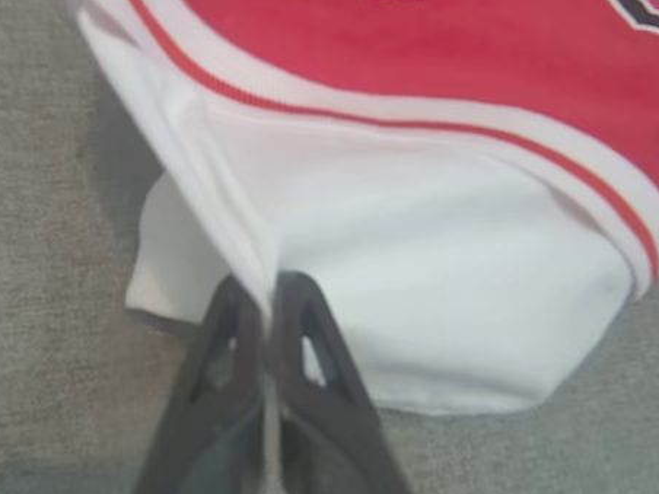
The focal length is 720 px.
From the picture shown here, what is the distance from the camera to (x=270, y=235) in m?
0.120

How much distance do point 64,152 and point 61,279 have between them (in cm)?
2.5

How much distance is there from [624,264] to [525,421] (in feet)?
0.138

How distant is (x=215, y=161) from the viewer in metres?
0.123

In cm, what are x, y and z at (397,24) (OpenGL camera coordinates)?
(1.5, 4.9, -15.6)

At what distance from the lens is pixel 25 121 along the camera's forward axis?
5.31 inches

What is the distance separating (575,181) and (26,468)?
11.4 centimetres

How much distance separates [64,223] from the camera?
0.439ft

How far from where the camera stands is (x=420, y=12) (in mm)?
159

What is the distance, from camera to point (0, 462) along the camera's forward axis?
0.403ft

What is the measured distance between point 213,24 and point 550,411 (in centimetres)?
11.2

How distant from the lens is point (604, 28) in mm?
170

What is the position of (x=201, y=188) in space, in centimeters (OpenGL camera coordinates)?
(-2.1, 0.9, -11.6)

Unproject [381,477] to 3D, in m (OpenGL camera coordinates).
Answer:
(0.005, -0.022, -0.071)

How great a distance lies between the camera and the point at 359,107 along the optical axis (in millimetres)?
143

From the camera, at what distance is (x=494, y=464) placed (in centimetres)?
15.9

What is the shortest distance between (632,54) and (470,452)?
98 millimetres
